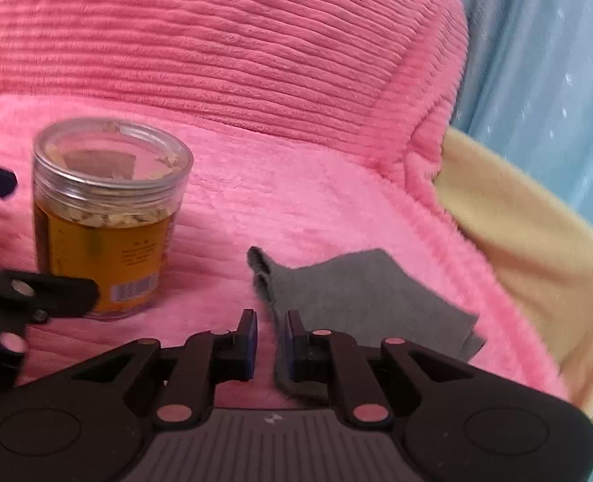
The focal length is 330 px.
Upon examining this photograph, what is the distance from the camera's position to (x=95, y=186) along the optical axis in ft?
0.406

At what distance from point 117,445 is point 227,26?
487 millimetres

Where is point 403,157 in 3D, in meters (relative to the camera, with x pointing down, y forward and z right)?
(-0.148, 0.571, 0.192)

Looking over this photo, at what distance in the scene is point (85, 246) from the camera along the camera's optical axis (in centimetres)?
13.5

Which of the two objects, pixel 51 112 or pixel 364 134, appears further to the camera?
pixel 364 134

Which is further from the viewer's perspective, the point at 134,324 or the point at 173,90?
the point at 173,90

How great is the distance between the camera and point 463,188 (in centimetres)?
51.4

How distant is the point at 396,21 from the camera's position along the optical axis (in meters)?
0.479

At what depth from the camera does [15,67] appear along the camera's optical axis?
293mm

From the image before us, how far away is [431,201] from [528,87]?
0.410 meters

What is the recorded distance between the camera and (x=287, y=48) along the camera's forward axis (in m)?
0.446

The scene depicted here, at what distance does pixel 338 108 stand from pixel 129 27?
1.163 ft

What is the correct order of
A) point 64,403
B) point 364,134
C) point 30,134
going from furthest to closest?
point 364,134 > point 30,134 > point 64,403

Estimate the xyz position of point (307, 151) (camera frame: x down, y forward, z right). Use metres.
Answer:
(-0.139, 0.513, 0.017)

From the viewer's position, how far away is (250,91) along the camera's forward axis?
0.464 meters

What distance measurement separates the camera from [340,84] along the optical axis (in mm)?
514

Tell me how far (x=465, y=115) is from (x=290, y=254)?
0.683 m

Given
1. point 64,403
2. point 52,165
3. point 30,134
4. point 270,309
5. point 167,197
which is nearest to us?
point 64,403

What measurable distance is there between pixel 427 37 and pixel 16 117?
2.212 ft

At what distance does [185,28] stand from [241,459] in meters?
0.480

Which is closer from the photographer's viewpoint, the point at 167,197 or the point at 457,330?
the point at 167,197

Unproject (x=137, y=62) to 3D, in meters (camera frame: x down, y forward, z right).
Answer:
(-0.244, 0.374, -0.211)

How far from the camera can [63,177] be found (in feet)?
0.390
